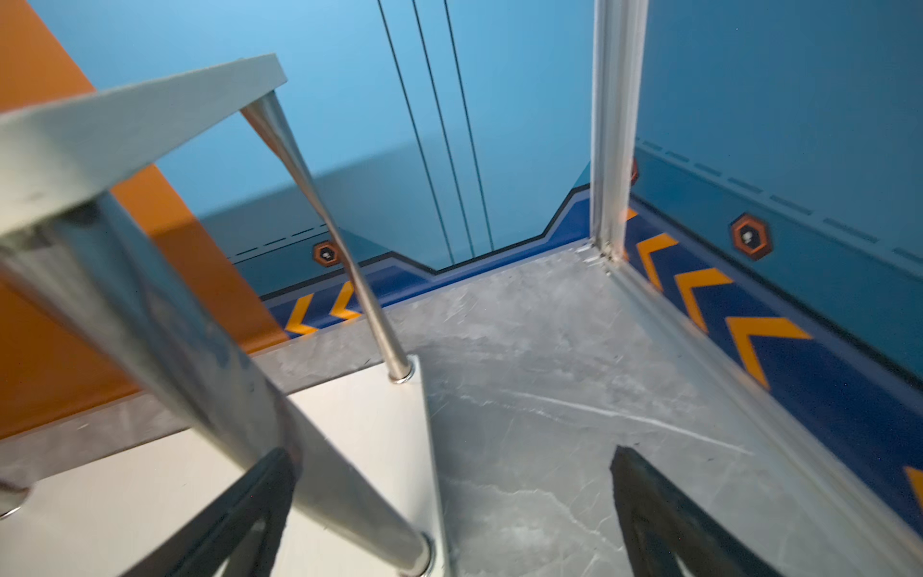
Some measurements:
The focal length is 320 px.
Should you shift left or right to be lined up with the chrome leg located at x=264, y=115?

Pretty sure it's left.

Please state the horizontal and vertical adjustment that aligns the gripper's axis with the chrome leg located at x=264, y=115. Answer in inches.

Move 4.5 in left and 3.3 in up.

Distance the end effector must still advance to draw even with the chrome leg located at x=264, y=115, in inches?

6.0 in or so.

